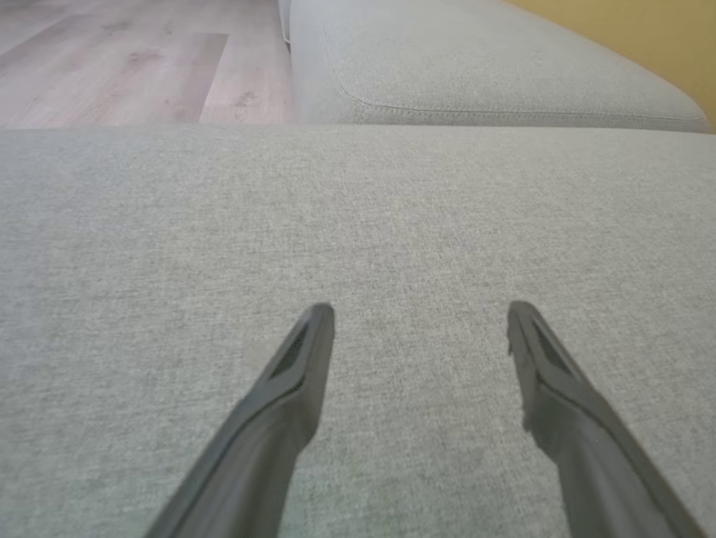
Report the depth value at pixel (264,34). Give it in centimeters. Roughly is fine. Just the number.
204
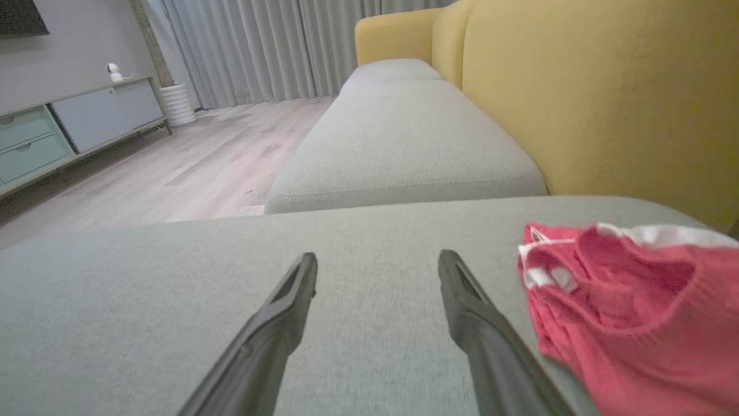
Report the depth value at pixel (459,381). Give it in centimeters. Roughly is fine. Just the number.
18
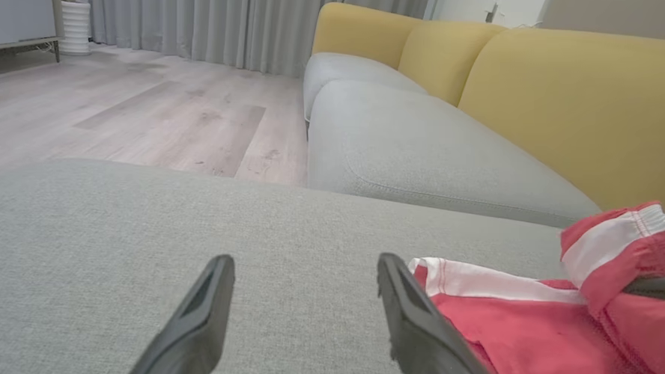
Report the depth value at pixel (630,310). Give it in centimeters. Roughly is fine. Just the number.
23
